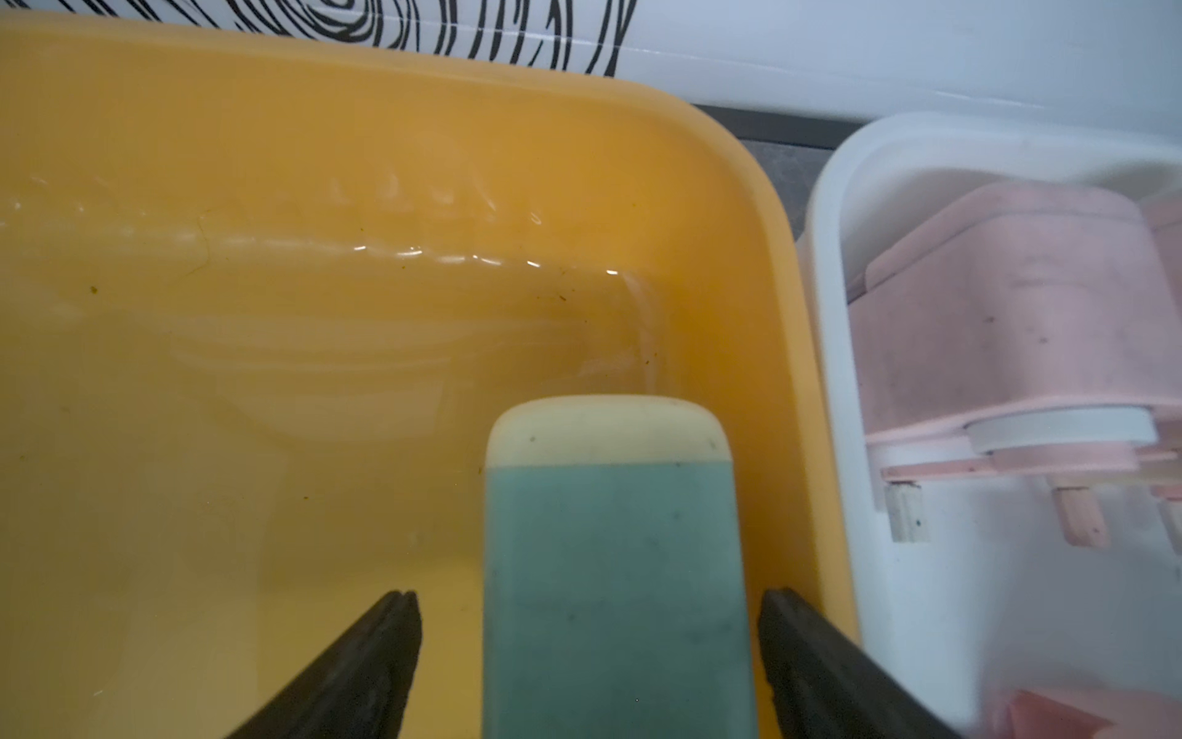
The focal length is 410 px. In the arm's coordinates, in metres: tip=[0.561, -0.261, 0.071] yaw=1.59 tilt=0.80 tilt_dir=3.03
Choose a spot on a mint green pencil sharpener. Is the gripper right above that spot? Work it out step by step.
Mint green pencil sharpener: pixel (614, 577)
Going straight down, the gripper lands at: (587, 607)
Offset right in the picture: about 0.002 m
Offset up in the picture: about 0.009 m
Picture right, in the arm's axes = (cos(yaw), sin(yaw)) = (cos(1.59), sin(1.59)) = (-0.019, 1.000)
Picture up, in the arm's axes = (-sin(yaw), cos(yaw)) = (-1.000, -0.019)
Move = offset right * picture right + offset up * picture up = 0.002 * (-0.019, 1.000) + 0.009 * (-1.000, -0.019) = (-0.009, 0.002) m
Target = tip + move = (0.561, -0.261) + (-0.009, 0.002) = (0.552, -0.259) m
Length of the move = sqrt((-0.009)^2 + 0.002^2) = 0.009 m
Lined up (within 0.02 m)? 0.009 < 0.02, so yes
